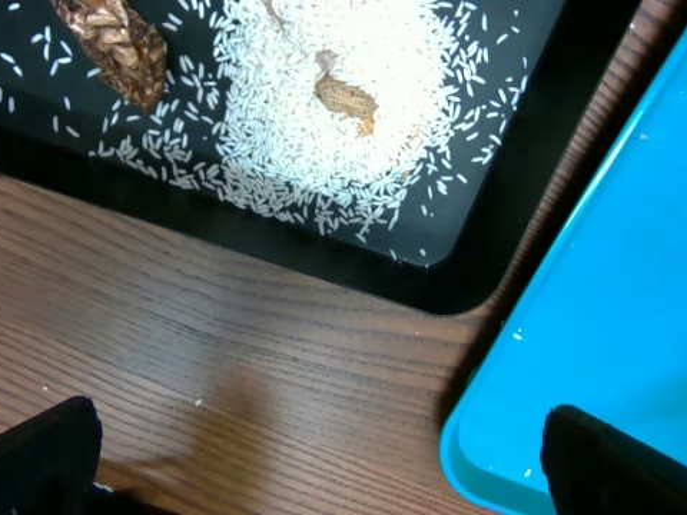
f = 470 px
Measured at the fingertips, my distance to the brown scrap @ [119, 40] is 0.17 metres.
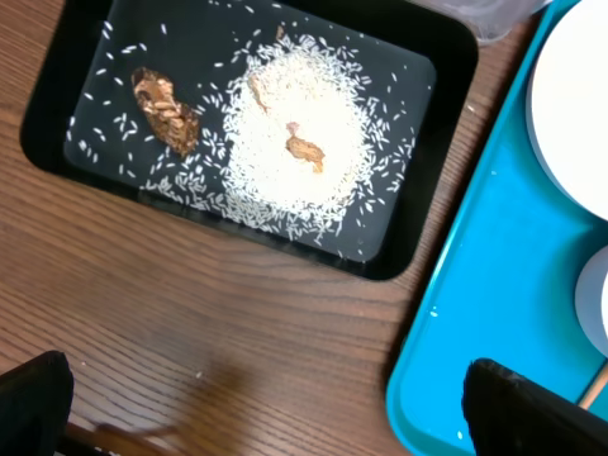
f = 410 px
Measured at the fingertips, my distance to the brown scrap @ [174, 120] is 0.22 metres.
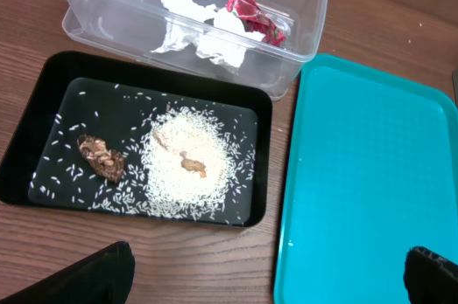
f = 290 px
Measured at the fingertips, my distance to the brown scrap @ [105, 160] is 0.28 metres.
